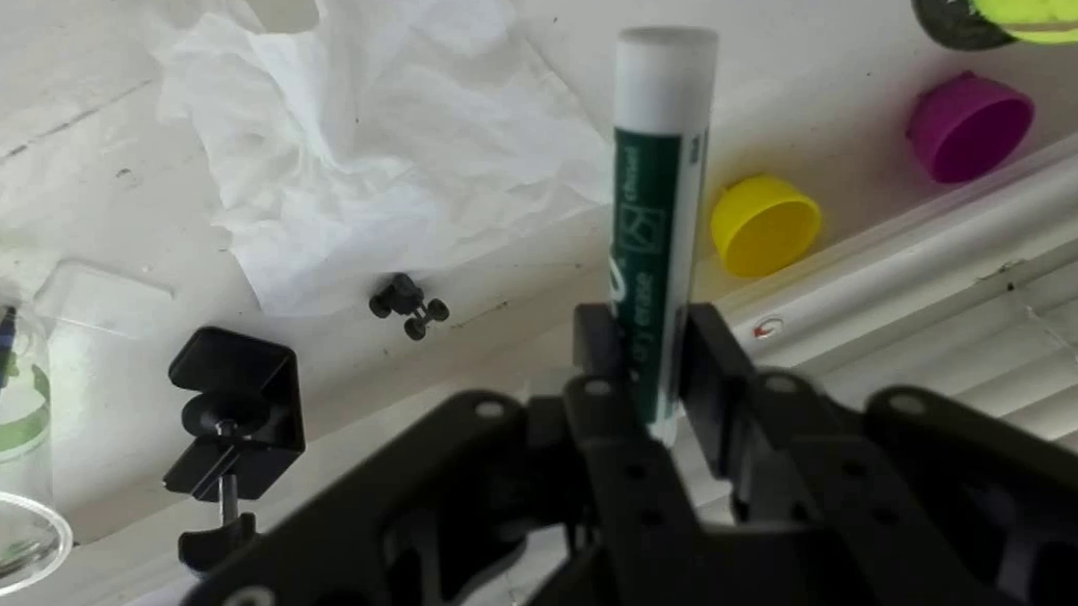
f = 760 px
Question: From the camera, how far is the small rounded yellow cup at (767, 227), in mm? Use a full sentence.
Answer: Seen from the camera, the small rounded yellow cup at (767, 227) lies at a depth of 436 mm.

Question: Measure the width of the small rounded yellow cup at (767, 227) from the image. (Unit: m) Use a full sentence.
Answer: The small rounded yellow cup at (767, 227) is approximately 0.06 m in width.

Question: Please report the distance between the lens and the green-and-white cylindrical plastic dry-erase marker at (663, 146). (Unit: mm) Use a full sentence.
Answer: The distance between the lens and the green-and-white cylindrical plastic dry-erase marker at (663, 146) is 136 mm.

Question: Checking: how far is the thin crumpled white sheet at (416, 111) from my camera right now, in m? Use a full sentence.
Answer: The thin crumpled white sheet at (416, 111) lies at roughly 0.34 m from the camera.

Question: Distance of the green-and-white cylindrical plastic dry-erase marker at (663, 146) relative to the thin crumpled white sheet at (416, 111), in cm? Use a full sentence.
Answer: Measured in 3D, the distance from the thin crumpled white sheet at (416, 111) to the green-and-white cylindrical plastic dry-erase marker at (663, 146) is 22 cm.

